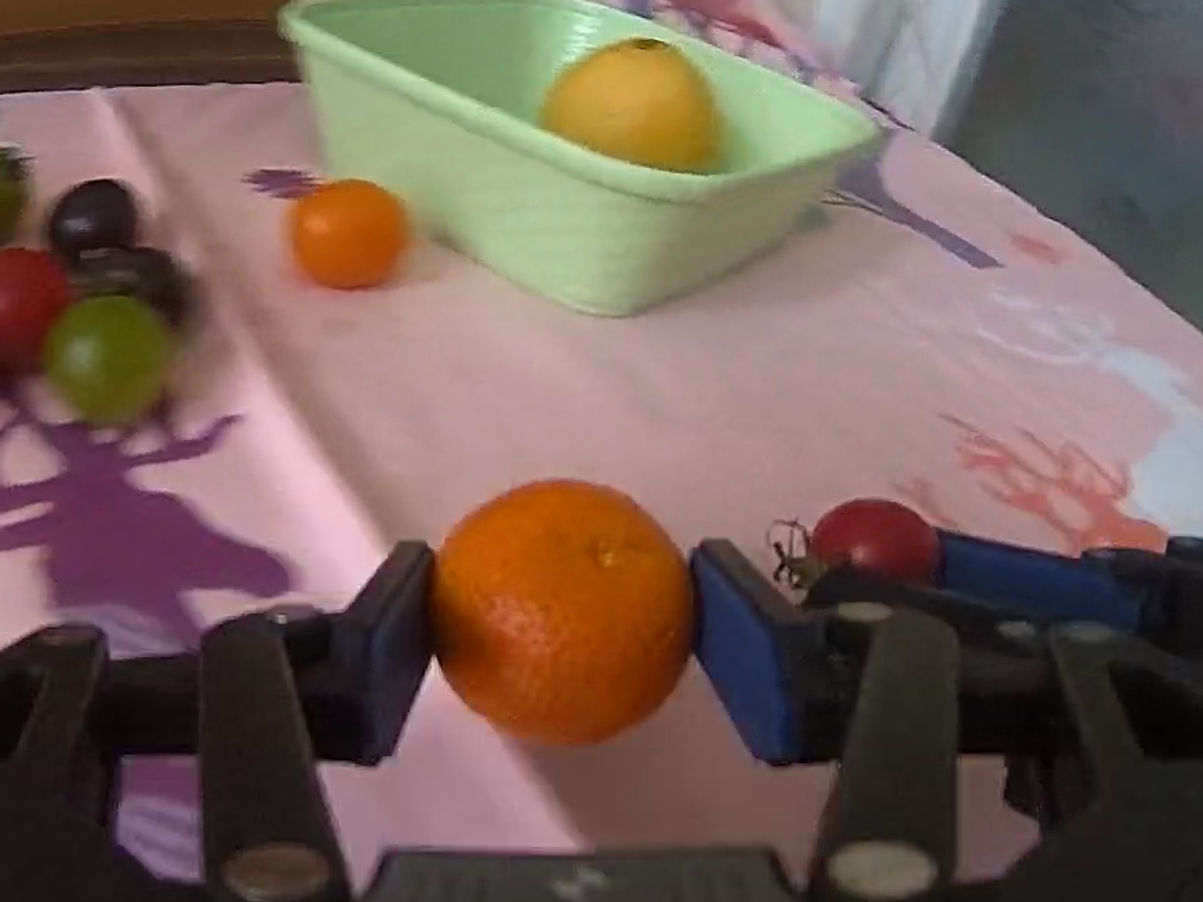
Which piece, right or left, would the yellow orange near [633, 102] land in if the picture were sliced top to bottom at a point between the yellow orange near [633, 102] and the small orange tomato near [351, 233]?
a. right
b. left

a

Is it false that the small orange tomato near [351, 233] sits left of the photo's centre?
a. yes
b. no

b

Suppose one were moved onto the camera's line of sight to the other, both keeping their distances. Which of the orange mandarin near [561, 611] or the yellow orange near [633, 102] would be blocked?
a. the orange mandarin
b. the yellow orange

b

